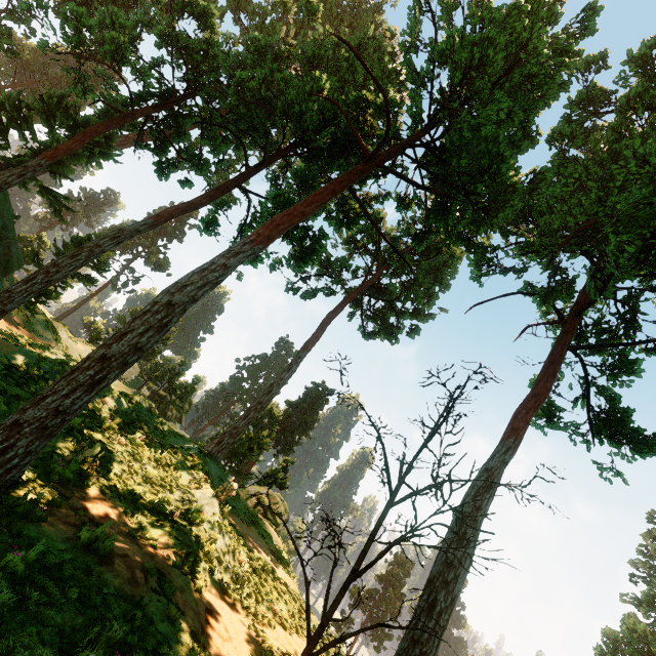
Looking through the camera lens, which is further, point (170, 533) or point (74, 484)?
point (170, 533)

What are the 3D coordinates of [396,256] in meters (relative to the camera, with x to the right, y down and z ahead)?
(3.82, -3.99, 18.38)

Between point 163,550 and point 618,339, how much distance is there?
22219 mm

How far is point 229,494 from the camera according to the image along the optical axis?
1170cm

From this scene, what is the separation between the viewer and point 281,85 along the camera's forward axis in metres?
16.7

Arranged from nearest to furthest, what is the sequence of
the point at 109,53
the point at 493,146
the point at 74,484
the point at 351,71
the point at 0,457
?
the point at 0,457
the point at 74,484
the point at 493,146
the point at 109,53
the point at 351,71

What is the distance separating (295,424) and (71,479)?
46.7m

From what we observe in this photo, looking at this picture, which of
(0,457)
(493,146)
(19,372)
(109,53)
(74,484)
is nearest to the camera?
(0,457)

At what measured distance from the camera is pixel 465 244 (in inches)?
561

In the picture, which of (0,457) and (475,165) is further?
(475,165)

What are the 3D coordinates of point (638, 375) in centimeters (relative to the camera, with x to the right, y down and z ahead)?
(1168, 180, 1236)

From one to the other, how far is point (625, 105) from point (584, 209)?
19.0ft

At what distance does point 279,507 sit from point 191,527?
17.8 meters

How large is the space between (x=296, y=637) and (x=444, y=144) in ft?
59.9

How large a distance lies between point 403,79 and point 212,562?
1080 inches

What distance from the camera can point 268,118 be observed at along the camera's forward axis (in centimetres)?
2180

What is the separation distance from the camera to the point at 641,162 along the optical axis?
465 inches

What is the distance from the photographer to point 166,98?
722 inches

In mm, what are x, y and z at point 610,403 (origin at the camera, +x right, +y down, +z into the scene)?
(10587, 2824, 12297)

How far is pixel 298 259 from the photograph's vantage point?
15039 mm

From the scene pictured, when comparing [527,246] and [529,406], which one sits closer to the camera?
[529,406]

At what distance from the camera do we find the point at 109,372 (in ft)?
22.9

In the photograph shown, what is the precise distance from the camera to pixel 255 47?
54.4 ft
